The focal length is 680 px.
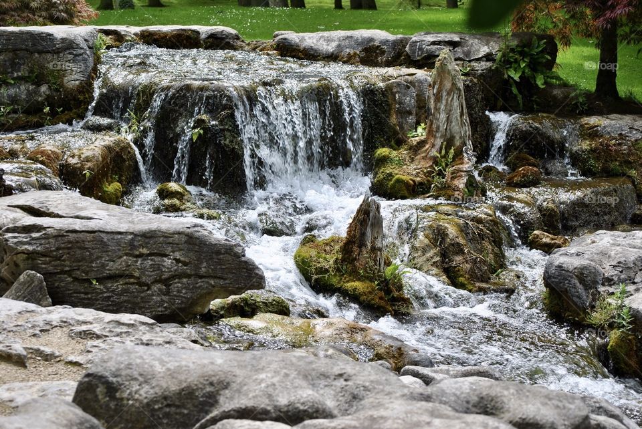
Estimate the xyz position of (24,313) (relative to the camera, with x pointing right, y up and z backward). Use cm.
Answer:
(-257, -85, -591)

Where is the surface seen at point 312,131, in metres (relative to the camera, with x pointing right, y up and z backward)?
(-0.19, 1.86, -15.26)

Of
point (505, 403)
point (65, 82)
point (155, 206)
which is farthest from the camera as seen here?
point (65, 82)

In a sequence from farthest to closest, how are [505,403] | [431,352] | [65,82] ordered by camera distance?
[65,82]
[431,352]
[505,403]

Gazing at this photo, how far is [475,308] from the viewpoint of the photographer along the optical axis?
1038 centimetres

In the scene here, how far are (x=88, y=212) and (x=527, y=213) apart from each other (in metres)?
8.71

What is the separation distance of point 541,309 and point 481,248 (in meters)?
1.75

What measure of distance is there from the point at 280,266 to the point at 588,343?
4.64 m

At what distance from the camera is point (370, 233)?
10320 mm

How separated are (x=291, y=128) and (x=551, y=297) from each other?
702 cm

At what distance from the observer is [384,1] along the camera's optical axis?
3778 cm

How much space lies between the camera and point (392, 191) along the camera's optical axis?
1351 cm

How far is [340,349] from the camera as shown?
7.60m

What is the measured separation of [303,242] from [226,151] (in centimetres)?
363

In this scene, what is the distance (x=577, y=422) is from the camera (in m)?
3.52

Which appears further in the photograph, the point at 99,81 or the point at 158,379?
the point at 99,81

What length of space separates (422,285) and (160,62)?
10.1m

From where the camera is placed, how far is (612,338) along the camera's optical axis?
880 cm

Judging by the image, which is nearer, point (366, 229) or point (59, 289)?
point (59, 289)

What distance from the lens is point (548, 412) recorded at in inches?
136

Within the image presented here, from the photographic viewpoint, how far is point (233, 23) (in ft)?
85.1

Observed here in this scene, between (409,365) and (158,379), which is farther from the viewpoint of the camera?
(409,365)

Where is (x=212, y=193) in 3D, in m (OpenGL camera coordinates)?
(-2.18, 0.43, -13.80)
